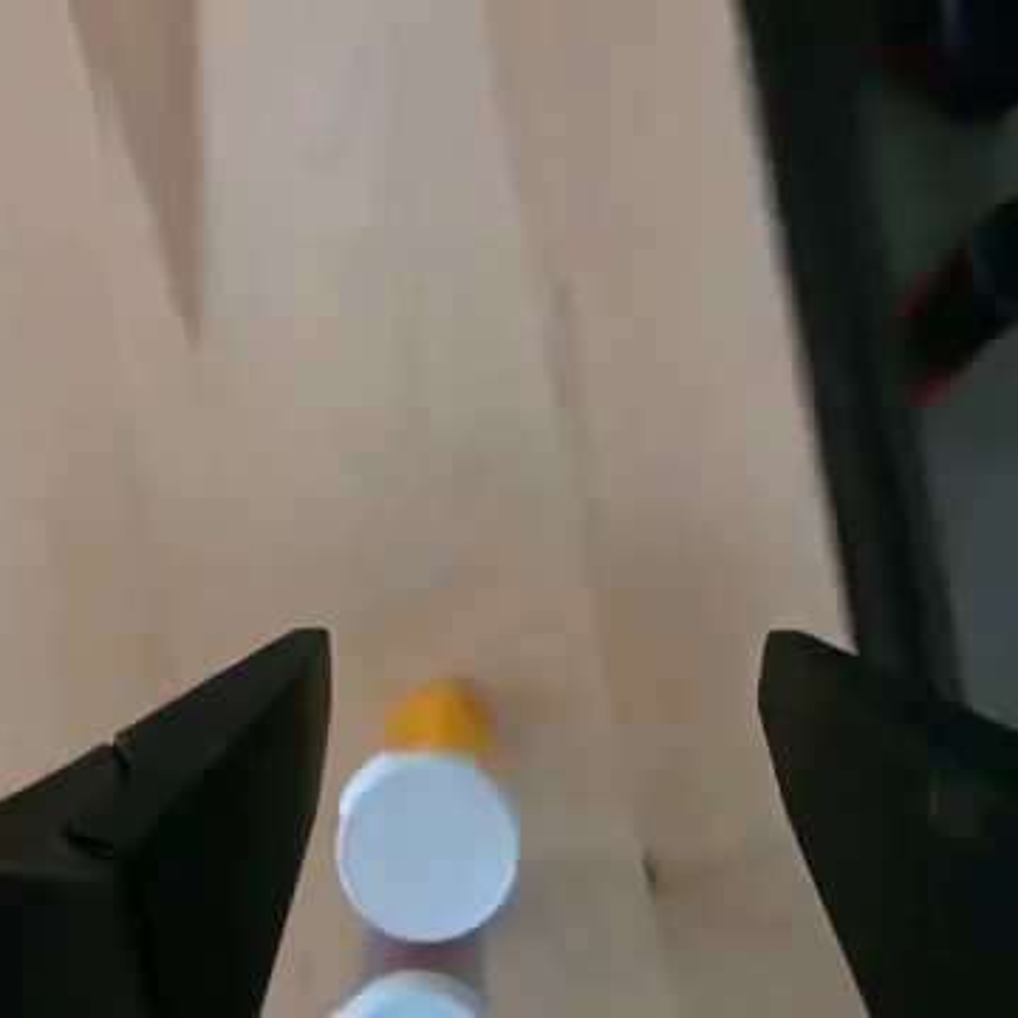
Prompt: the white cap at column 428, row 829, width
Response: 1.1 inches

Prompt: Depth to the white cap at column 428, row 829, please.
Response: 5.3 inches

